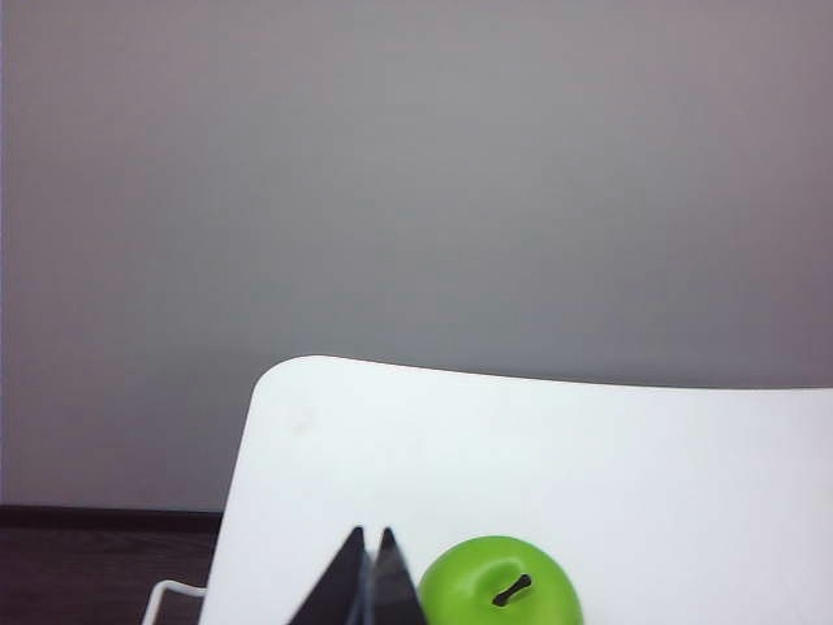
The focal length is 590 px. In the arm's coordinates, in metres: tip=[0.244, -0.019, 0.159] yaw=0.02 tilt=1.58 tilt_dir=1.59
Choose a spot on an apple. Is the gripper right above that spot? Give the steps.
Apple: at (501, 587)
Spot straight below the gripper: below the picture
Offset right in the picture ≈ 0.055 m
Offset up in the picture ≈ 0.113 m
Picture right, in the arm's axes = (cos(yaw), sin(yaw)) = (cos(0.02), sin(0.02)) = (1.000, 0.020)
Picture up, in the arm's axes = (-sin(yaw), cos(yaw)) = (-0.020, 1.000)
Move = offset right × picture right + offset up × picture up = 0.055 × (1.000, 0.020) + 0.113 × (-0.020, 1.000) = (0.053, 0.114) m
New position = tip + move = (0.244, -0.019) + (0.053, 0.114) = (0.297, 0.095) m
Length of the move = √(0.053² + 0.114²) = 0.126 m
Lined up (within 0.02 m)? 0.126 ≥ 0.02, so no
